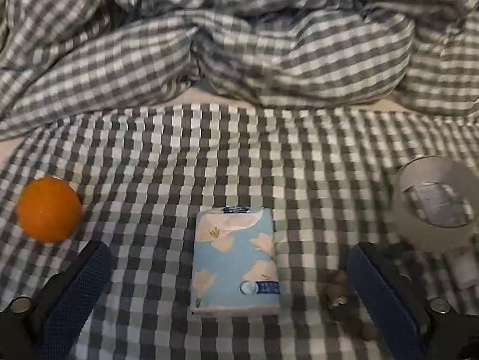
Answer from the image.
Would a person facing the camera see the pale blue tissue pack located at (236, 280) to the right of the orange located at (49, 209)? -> no
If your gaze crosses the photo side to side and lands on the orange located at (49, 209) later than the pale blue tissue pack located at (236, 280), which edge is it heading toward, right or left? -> left
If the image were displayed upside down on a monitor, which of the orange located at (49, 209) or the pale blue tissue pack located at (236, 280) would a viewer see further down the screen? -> the orange
